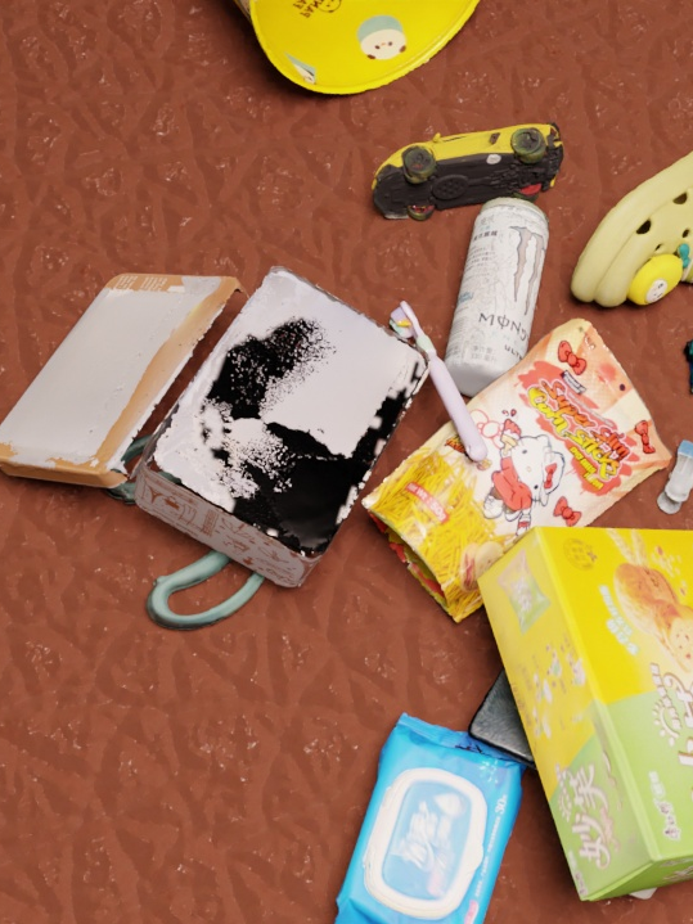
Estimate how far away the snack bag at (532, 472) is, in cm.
81.8
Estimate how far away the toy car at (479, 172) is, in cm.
91.4
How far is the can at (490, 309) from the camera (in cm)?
87.8
